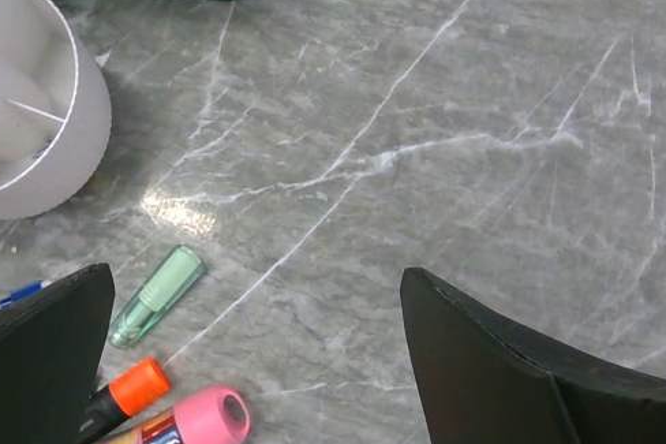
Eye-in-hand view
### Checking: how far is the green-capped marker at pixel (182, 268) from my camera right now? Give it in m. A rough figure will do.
Somewhere near 0.38 m.

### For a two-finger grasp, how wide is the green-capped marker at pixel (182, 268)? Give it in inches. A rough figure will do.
About 1 in across.

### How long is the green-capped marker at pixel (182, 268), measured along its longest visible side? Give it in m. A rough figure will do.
0.08 m, roughly.

